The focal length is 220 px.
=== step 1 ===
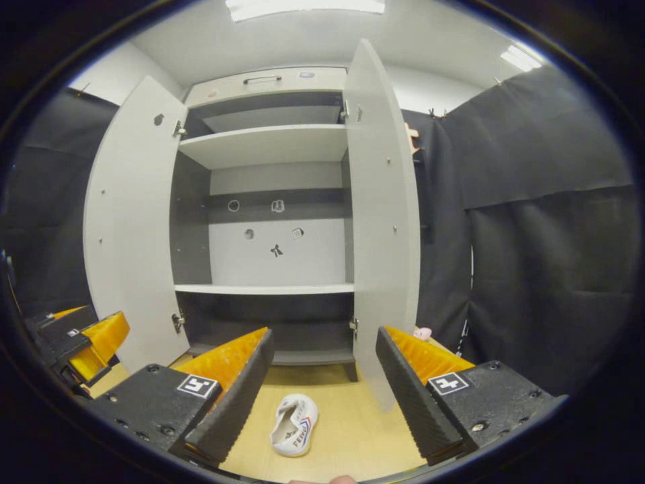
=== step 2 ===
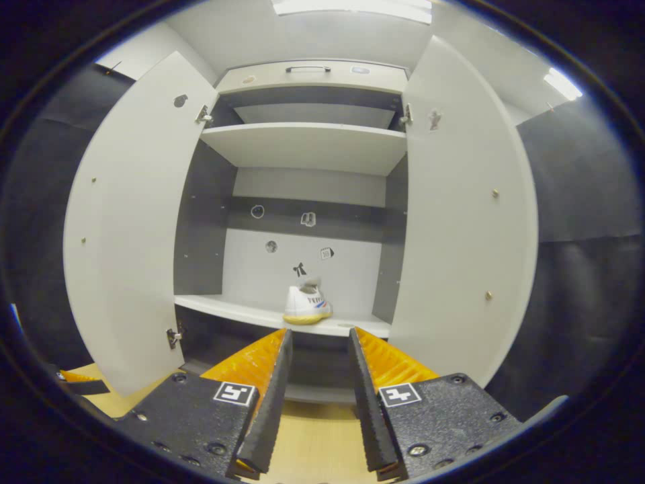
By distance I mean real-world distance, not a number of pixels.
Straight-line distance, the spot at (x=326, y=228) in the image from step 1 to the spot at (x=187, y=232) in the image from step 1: 0.413 m.
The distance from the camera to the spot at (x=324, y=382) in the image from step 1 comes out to 0.414 m.
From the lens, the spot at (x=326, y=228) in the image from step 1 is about 0.657 m away.
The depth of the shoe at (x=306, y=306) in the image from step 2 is 0.371 m.
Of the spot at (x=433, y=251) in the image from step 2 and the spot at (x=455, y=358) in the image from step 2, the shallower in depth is the spot at (x=455, y=358) in the image from step 2.
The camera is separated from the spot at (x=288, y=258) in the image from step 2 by 0.654 m.
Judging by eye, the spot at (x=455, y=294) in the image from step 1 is 0.940 m from the camera.
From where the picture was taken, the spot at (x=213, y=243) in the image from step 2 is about 0.587 m away.
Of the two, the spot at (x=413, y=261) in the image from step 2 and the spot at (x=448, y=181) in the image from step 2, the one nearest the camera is the spot at (x=448, y=181) in the image from step 2.
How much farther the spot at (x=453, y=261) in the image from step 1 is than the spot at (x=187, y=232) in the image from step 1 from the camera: 0.425 m.
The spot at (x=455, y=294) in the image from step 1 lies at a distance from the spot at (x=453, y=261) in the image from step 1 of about 0.198 m.
